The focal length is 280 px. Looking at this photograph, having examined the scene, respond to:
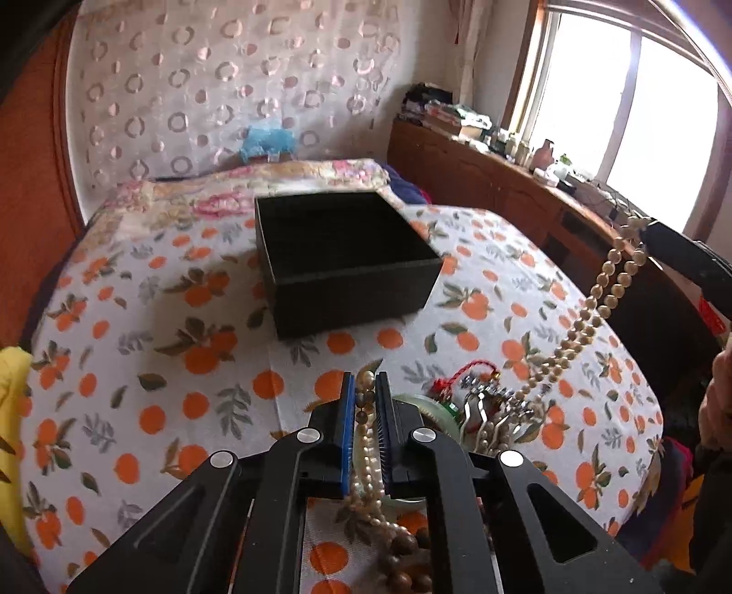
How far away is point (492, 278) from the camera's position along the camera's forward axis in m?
0.31

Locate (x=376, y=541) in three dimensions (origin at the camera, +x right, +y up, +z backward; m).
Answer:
(0.006, -0.126, -0.116)

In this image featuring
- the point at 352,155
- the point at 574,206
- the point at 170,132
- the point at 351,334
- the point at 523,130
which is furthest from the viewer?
the point at 352,155

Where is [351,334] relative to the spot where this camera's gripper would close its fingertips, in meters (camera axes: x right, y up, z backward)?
(-0.010, 0.017, -0.085)

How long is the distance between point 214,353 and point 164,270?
4.88 inches

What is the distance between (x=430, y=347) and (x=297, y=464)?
0.558 ft

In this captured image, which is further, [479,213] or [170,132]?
[170,132]

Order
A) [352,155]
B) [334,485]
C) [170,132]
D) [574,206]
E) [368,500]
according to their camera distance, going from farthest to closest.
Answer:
1. [352,155]
2. [170,132]
3. [574,206]
4. [368,500]
5. [334,485]

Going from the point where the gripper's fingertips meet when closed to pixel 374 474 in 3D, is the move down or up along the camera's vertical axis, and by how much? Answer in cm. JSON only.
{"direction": "down", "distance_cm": 5.0}

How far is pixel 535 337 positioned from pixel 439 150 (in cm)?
173.6

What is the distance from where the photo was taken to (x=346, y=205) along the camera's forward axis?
0.891 feet

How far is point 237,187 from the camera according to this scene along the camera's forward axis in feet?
3.36

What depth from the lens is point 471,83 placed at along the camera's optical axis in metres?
1.45

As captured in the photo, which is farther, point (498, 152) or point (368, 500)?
point (498, 152)

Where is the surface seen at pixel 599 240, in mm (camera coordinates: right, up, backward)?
(1009, 306, -874)

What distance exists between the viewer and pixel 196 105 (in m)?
1.19

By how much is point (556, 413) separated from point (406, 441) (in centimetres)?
19.6

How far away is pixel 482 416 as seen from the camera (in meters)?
0.17

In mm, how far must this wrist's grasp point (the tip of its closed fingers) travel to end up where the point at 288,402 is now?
66

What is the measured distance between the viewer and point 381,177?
1.27 metres

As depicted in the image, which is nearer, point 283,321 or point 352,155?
point 283,321

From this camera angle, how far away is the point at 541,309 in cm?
28.6

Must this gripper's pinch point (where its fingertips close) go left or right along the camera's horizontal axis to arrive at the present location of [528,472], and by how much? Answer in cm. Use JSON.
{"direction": "right", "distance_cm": 4.3}

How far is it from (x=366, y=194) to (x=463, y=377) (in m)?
0.20

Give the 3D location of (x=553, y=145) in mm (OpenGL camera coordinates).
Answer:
(1046, 919, -1096)

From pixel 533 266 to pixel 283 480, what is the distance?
0.41 m

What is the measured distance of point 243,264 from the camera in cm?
25.0
